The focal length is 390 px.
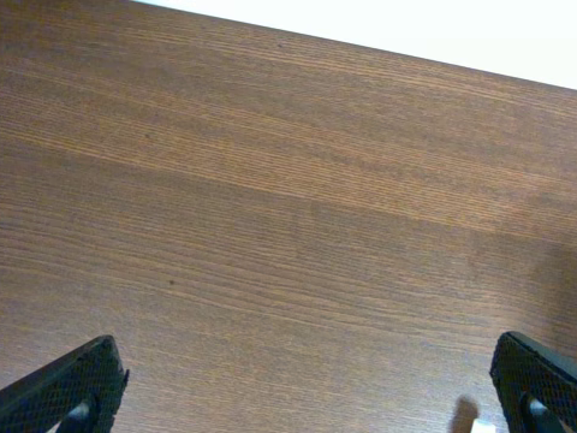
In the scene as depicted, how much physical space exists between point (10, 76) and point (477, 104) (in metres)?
0.42

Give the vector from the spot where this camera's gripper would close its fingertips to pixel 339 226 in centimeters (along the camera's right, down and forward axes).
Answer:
(4.0, -2.5, 24.6)

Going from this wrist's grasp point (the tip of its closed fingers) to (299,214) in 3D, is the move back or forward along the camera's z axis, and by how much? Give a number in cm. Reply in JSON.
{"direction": "forward", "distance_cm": 24.8}

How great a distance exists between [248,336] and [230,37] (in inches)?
10.56

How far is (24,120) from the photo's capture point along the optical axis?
35.6cm

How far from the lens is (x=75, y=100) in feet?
1.18

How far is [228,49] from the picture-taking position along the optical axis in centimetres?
36.2

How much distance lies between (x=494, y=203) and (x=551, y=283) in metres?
0.09

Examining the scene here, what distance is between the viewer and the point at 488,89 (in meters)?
0.35

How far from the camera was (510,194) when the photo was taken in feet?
1.12

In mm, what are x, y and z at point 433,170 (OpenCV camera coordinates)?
(131, -42, 346)

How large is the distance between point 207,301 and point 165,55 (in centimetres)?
22.4

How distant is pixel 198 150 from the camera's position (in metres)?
0.35

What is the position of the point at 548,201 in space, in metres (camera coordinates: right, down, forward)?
(0.237, -0.014, 0.339)

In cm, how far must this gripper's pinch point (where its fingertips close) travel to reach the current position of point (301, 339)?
24.5

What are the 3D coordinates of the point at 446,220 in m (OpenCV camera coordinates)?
(0.141, 0.004, 0.340)

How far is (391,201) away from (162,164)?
0.670 feet

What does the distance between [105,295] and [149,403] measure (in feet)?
0.32

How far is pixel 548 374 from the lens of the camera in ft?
0.23

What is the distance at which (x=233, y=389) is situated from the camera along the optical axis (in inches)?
12.83

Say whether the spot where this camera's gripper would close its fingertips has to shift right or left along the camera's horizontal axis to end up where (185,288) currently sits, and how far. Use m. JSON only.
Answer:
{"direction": "left", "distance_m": 0.092}

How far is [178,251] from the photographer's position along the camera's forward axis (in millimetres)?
340
